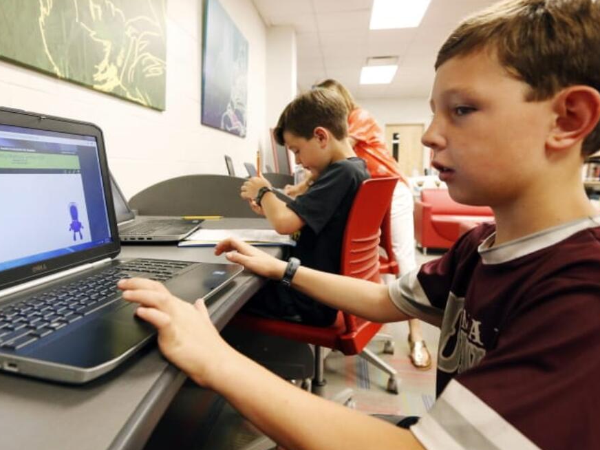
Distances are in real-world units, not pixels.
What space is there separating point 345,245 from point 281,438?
0.78 meters

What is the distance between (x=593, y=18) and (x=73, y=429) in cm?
73

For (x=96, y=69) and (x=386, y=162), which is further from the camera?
(x=386, y=162)

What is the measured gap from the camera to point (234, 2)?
3.04 meters

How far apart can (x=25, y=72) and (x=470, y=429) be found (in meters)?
1.22

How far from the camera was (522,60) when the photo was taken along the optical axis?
0.54m

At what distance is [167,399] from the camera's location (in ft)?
1.22

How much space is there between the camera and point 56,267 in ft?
1.99

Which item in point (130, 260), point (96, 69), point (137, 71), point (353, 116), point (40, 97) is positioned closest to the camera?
point (130, 260)

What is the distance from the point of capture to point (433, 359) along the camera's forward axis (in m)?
2.08

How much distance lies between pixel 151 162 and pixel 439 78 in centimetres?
136

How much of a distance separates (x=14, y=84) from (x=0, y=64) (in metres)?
0.06

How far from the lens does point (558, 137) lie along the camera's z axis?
1.77 feet

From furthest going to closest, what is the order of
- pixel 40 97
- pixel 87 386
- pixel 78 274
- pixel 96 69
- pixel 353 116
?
1. pixel 353 116
2. pixel 96 69
3. pixel 40 97
4. pixel 78 274
5. pixel 87 386

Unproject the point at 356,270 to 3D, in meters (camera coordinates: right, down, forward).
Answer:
(0.17, 0.14, 1.26)

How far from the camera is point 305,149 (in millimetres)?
1484

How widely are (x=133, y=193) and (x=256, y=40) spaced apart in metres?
2.92

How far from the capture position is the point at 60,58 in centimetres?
108

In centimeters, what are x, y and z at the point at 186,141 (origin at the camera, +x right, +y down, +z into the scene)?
(-60, -44, 206)

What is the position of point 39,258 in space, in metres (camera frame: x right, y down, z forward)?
(-0.40, 0.05, 0.58)

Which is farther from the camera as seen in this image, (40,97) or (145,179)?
(145,179)

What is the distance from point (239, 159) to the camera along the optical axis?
3225mm

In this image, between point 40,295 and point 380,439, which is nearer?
point 380,439
